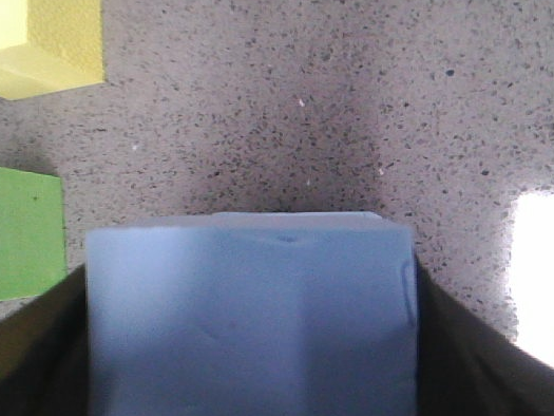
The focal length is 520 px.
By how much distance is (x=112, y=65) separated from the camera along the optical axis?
0.280m

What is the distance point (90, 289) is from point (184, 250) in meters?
0.018

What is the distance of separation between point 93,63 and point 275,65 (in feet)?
0.329

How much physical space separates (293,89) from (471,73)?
0.080m

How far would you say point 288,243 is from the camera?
0.088 meters

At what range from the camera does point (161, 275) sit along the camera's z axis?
0.089 metres

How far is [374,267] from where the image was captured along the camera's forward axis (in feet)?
0.296

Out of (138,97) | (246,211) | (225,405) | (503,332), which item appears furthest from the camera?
(138,97)

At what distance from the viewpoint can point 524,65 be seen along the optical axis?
0.224 m

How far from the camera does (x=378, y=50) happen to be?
0.792ft

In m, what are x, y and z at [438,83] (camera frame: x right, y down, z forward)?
(0.073, -0.056, 0.233)

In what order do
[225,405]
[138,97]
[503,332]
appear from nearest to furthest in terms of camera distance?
[225,405] < [503,332] < [138,97]

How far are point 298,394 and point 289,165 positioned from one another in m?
0.168

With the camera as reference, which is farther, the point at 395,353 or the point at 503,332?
the point at 503,332

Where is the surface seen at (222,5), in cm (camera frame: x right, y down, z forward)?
(-2.9, -10.6, 26.5)

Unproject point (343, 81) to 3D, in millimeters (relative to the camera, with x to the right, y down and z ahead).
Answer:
(32, -60, 245)

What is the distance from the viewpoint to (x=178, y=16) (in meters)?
0.272

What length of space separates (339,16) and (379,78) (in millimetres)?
38

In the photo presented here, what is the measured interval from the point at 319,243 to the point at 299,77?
6.94 inches

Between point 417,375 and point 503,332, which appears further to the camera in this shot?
point 503,332

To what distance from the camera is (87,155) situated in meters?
0.280

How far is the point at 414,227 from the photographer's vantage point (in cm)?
23.1
